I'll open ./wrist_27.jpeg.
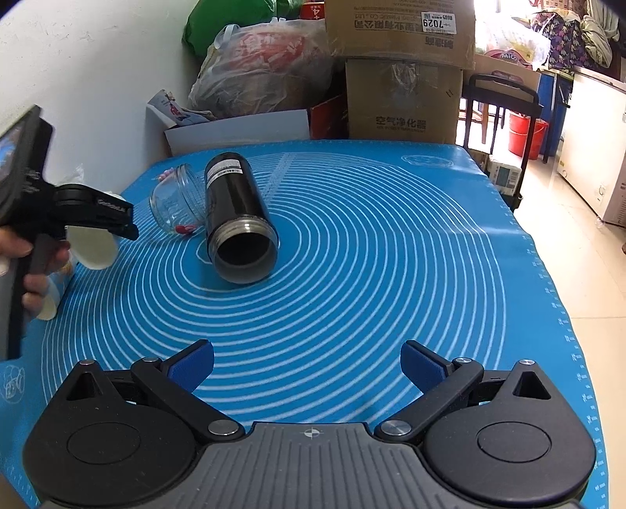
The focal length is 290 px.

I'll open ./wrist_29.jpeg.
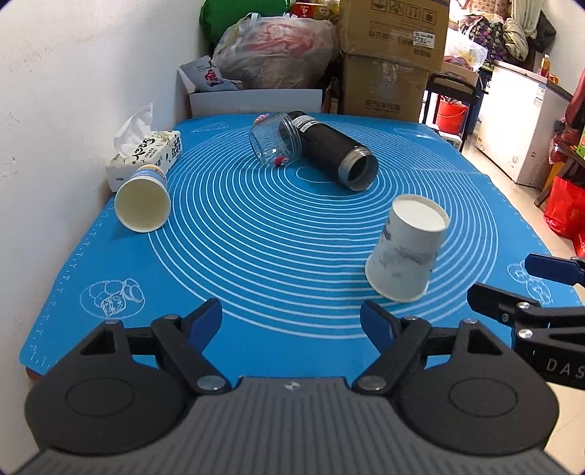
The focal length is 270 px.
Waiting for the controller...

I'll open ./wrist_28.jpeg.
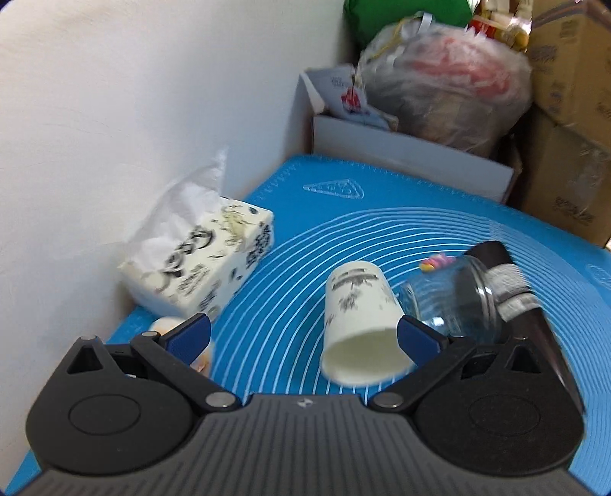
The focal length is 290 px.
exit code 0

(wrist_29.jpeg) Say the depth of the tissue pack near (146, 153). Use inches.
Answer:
13.6 inches
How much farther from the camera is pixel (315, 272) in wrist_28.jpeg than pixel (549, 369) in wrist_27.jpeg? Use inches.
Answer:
4.6 inches
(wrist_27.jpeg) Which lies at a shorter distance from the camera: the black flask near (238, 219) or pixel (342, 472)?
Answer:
Pixel (342, 472)
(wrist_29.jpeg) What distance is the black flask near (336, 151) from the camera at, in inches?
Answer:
13.5 inches
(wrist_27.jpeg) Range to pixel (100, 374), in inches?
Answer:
2.8 inches
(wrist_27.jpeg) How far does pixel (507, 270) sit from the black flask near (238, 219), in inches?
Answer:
10.1 inches
